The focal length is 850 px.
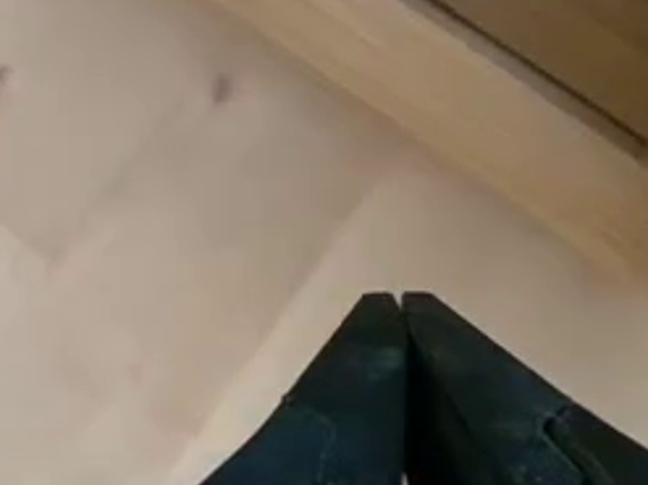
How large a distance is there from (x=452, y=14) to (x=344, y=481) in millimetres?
134

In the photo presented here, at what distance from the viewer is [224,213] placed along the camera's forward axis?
0.185m

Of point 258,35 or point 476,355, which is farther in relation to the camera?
point 258,35

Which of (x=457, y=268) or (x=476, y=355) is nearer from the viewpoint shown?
(x=476, y=355)

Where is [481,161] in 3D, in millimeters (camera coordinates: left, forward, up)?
(-33, 176, 17)

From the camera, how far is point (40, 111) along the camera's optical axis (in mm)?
186

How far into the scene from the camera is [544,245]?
182 mm

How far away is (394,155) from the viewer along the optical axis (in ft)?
0.598

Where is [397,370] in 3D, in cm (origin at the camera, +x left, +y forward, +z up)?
(-0.7, 8.4, -1.2)

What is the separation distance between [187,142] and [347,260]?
1.70 inches

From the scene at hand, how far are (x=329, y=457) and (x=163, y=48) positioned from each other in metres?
0.137

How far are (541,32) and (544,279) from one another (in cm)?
5.2

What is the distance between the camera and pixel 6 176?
0.187 meters

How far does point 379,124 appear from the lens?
7.17 inches

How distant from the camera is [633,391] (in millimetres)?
182

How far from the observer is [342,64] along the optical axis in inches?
6.83

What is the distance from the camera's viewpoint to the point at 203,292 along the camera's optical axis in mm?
186

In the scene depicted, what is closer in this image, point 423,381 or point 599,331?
point 423,381

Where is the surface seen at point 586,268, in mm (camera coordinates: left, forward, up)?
(-56, 181, -5)

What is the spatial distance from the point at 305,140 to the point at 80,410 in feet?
0.253

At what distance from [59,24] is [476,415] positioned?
14.6cm
